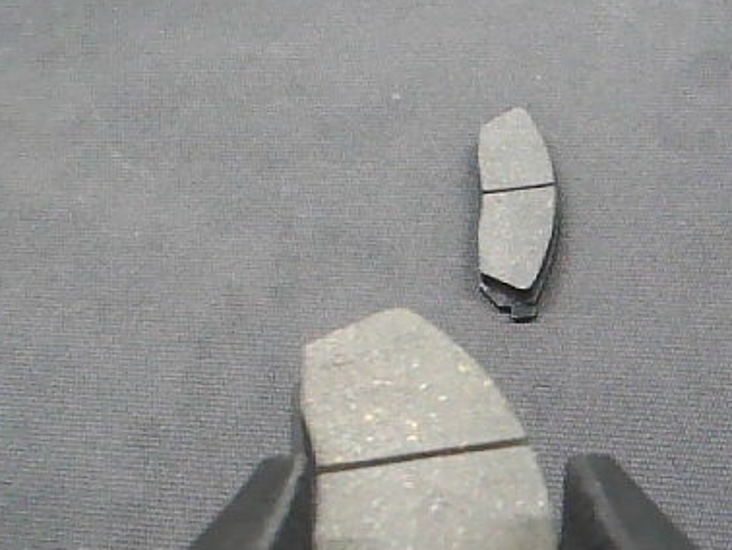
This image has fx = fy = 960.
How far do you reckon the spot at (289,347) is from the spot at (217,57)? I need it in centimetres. 19.3
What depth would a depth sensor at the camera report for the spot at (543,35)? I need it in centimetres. 49.0
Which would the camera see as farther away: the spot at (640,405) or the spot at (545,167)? spot at (545,167)
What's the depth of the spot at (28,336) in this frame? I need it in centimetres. 44.4
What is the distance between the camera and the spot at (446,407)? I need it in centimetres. 15.5
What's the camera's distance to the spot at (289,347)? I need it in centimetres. 41.2
